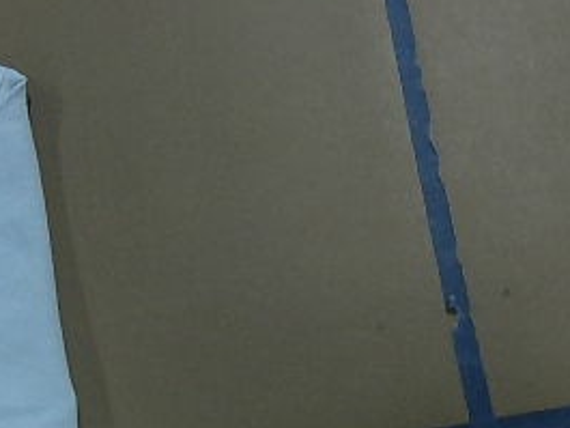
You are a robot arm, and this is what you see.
From where the picture was taken, the spot at pixel (287, 143) is about 46.5 centimeters away.
In camera coordinates, the spot at pixel (403, 426) has a depth of 41.0 centimeters.
The depth of the spot at pixel (171, 162) is 47.1 centimeters.
